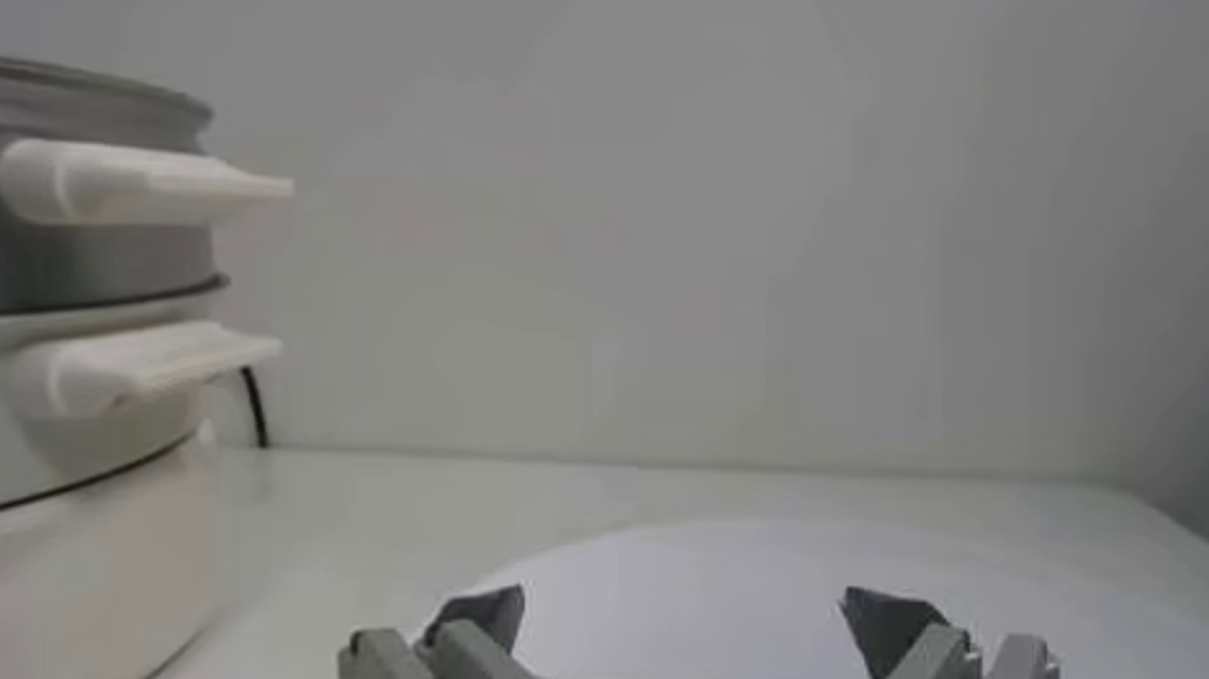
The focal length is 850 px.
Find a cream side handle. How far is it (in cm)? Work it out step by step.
Location: (137, 189)
Edges: (142, 225), (146, 150)
Size in pixels = sqrt((146 - 142)^2 + (225 - 150)^2) = 75 px
Real size: about 2.3 cm
Depth = focal length * real size / size in pixels = 850 * 2.3 / 75 = 26.1 cm
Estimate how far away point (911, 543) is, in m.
0.436
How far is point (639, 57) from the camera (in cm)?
55.3
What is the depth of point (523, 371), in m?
0.607
